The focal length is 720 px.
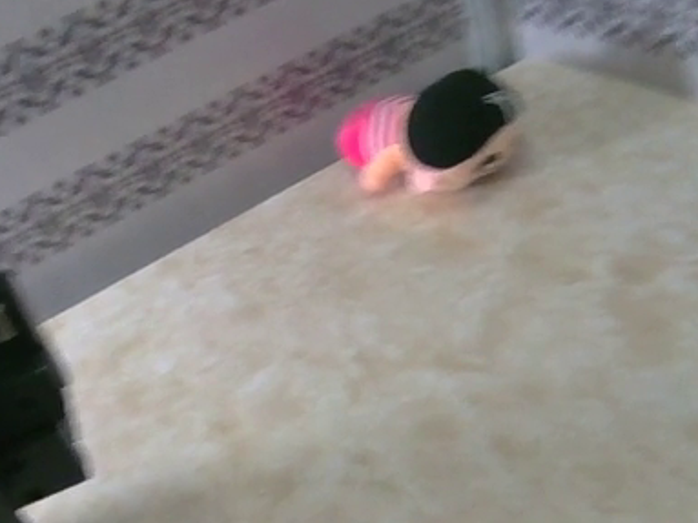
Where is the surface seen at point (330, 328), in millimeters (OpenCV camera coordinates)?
(-15, 54, 571)

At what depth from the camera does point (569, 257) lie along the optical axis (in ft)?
1.842

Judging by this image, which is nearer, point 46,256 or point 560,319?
point 560,319

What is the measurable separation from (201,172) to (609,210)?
416 mm

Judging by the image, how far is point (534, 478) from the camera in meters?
0.415

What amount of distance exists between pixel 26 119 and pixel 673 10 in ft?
1.947

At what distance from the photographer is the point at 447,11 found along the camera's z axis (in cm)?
85.0

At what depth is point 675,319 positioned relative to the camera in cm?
48.3

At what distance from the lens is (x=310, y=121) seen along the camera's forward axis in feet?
2.690

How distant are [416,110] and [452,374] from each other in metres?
0.262

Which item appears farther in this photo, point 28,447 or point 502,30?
point 502,30

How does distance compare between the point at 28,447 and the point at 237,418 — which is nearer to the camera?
the point at 28,447

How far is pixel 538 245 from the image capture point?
584 millimetres

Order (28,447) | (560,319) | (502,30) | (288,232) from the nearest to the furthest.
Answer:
(28,447) → (560,319) → (288,232) → (502,30)

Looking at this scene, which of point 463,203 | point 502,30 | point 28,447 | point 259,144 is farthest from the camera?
point 502,30

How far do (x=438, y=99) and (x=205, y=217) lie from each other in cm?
30.2

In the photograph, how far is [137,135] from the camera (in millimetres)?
730

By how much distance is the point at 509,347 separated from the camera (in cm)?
50.3

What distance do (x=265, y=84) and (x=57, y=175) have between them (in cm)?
23.7

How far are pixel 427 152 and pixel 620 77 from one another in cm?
25.4

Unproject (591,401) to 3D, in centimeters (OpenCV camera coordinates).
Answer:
(14.8, 8.7, 44.8)

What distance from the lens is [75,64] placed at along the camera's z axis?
2.213ft

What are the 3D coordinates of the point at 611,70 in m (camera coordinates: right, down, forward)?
(0.262, -0.191, 0.763)
